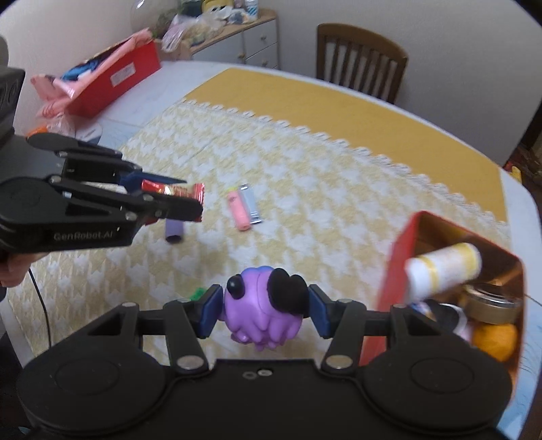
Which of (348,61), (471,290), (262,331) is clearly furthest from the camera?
(348,61)

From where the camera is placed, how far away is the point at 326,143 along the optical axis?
0.36 m

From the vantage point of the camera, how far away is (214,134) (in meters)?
0.39

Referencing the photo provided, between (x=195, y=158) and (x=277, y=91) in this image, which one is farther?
(x=277, y=91)

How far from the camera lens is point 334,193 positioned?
1.026 feet

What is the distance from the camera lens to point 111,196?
0.11 meters

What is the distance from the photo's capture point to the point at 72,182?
0.10m

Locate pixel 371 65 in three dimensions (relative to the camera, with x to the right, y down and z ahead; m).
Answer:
(0.439, -0.689, 0.812)

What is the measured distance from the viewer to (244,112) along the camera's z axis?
1.365 ft

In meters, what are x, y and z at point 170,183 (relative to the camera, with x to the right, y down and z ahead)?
(-0.069, -0.034, 0.171)

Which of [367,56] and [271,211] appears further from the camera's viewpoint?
[367,56]

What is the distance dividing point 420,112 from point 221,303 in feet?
3.98

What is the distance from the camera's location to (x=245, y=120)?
402 millimetres

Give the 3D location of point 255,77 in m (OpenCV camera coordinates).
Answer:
(-0.023, -0.346, 0.492)

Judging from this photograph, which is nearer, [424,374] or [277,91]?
[424,374]

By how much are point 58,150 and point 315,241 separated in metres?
0.26

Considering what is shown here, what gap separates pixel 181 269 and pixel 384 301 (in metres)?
0.21

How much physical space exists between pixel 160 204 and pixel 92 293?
21.7 centimetres

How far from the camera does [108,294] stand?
25.4 cm

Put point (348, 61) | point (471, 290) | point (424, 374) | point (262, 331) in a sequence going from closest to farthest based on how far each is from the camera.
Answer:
point (424, 374)
point (262, 331)
point (471, 290)
point (348, 61)

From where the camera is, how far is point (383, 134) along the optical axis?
372mm

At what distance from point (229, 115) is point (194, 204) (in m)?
0.32

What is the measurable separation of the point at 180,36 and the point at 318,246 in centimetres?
71.5
